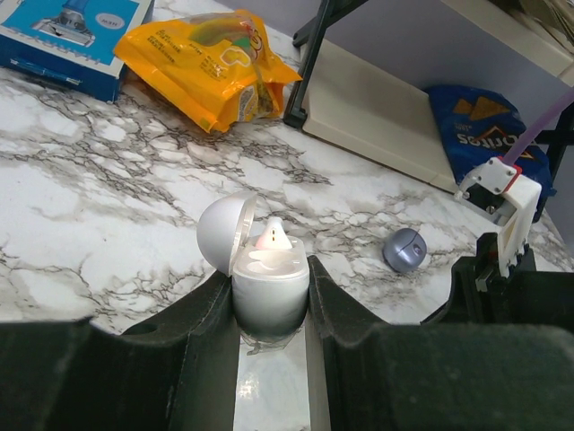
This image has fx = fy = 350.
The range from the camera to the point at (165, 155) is 35.6 centimeters.
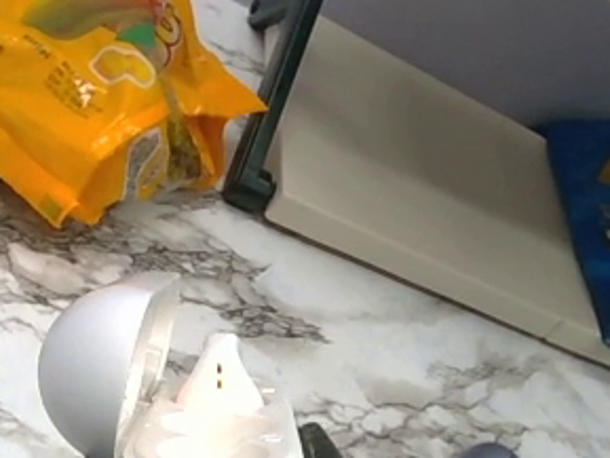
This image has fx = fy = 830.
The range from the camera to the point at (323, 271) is 51.9 centimeters.
